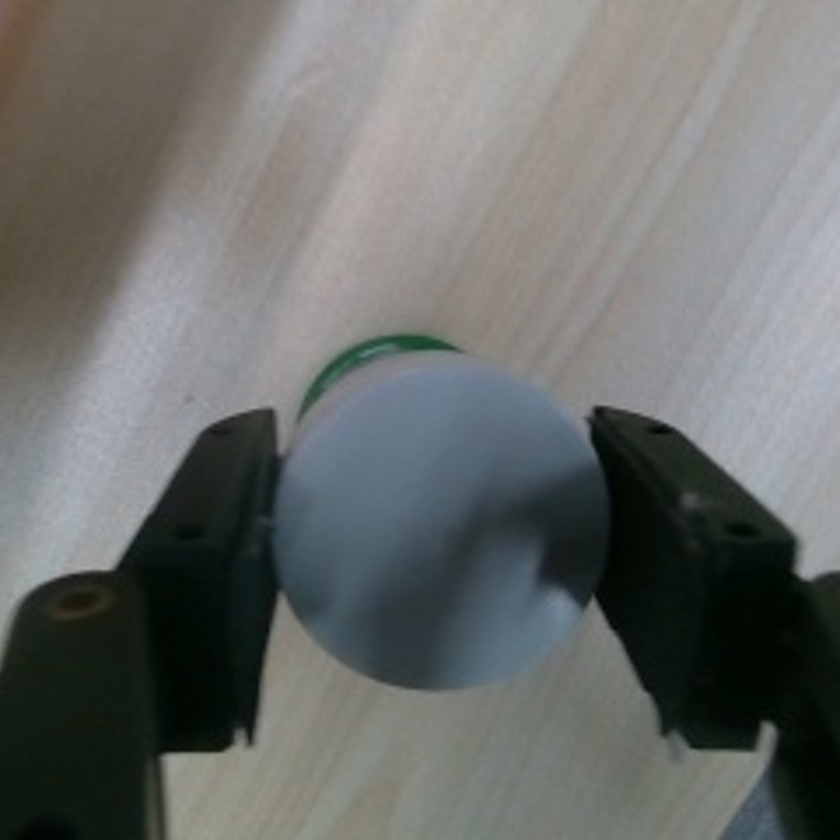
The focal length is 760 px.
The width of the round container at (439, 509) is 0.040m.
Along the camera's viewing axis, the round container at (439, 509) is 0.089m out.
